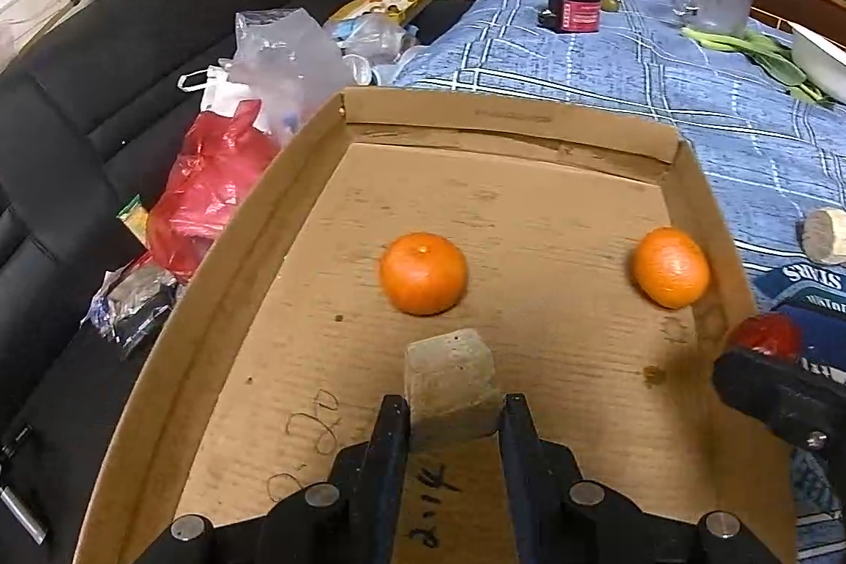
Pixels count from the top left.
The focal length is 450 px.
Quick one: in the image, is the orange @ column 424, row 273 down or up from the cardboard tray @ column 515, row 122? -> down
In terms of width, is the orange @ column 424, row 273 larger than 7 cm? Reply YES or NO. -> NO
Up or down: where is the pale cube @ column 451, row 382 in the image relative to the cardboard tray @ column 515, row 122? -> down
To get to the orange @ column 424, row 273, which way along the depth axis does the pale cube @ column 451, row 382 move, closer to the camera or farther from it? -> farther
If the cardboard tray @ column 515, row 122 is the reference, is the pale cube @ column 451, row 382 closer to the camera or farther away? -> closer
is the pale cube @ column 451, row 382 less than 6 cm across
Reply YES or NO. -> YES
